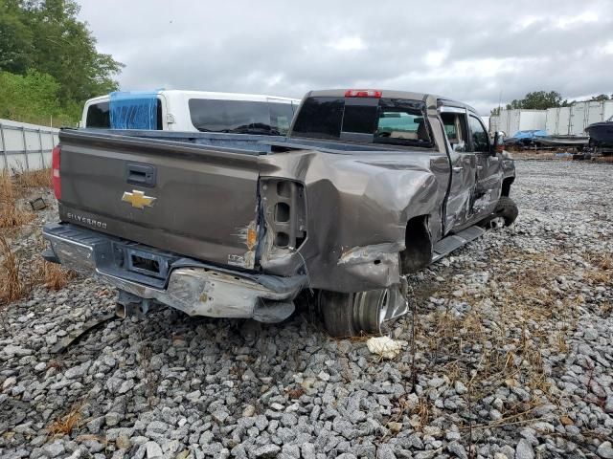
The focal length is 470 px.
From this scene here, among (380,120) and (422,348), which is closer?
(422,348)

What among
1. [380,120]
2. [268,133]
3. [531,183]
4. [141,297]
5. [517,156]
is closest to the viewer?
[141,297]

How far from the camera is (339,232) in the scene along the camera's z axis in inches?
113

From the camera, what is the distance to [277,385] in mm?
3088

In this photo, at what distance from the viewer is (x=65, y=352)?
11.5 feet

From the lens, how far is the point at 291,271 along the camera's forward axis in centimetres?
280

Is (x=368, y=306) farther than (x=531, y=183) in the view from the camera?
No

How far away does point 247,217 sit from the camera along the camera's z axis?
274cm

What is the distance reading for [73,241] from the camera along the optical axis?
330 cm

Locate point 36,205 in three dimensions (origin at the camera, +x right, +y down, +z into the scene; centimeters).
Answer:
(-550, -50, 963)

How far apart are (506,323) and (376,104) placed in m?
2.41

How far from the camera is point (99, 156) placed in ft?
10.9

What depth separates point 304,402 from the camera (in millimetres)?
2912

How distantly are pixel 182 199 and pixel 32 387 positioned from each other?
1.58m

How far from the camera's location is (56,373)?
3.23m

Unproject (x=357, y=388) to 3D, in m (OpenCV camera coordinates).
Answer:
(0.33, 1.03, 3.04)

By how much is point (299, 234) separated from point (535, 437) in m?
1.72

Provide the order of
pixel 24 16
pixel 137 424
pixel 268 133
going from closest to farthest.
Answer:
pixel 137 424 < pixel 268 133 < pixel 24 16

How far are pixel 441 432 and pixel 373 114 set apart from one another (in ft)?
10.4

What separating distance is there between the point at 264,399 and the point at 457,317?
6.37 ft

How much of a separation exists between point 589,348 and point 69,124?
3370 cm

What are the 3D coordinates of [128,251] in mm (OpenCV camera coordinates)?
(-1208, 153, 3213)

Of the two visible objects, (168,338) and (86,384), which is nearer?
(86,384)
